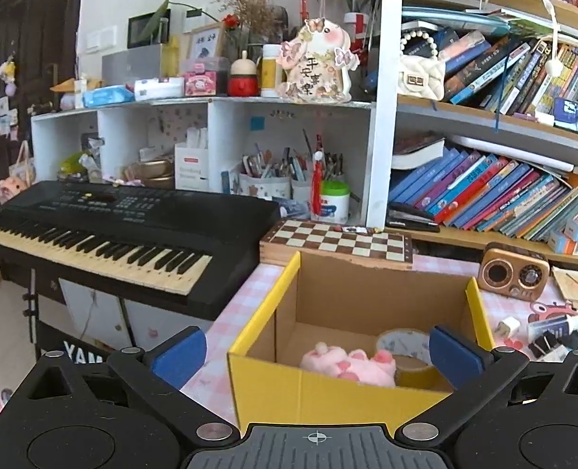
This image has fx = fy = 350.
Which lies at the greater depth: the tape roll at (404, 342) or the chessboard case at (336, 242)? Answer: It's the chessboard case.
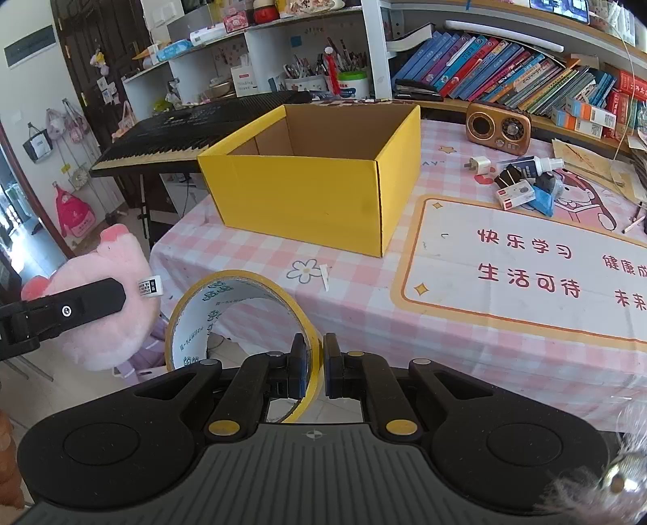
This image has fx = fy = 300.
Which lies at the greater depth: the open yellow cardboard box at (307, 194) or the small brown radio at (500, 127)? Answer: It's the small brown radio.
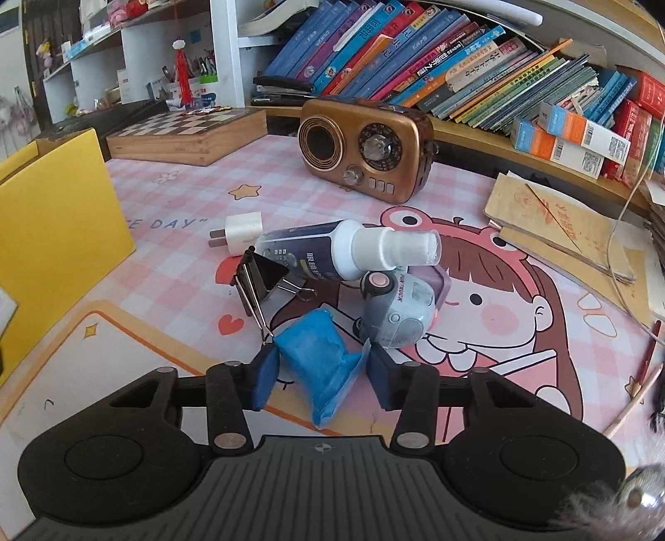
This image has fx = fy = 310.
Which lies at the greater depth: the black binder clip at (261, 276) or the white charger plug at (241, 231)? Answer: It's the white charger plug.
